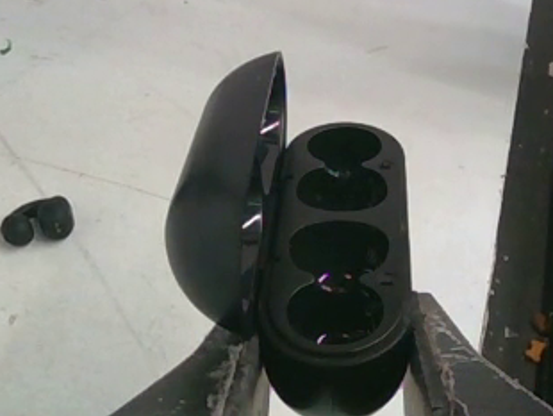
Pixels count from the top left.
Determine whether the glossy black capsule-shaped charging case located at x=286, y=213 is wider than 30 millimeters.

Yes

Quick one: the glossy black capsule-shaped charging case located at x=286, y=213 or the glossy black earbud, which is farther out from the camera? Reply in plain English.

Looks like the glossy black earbud.

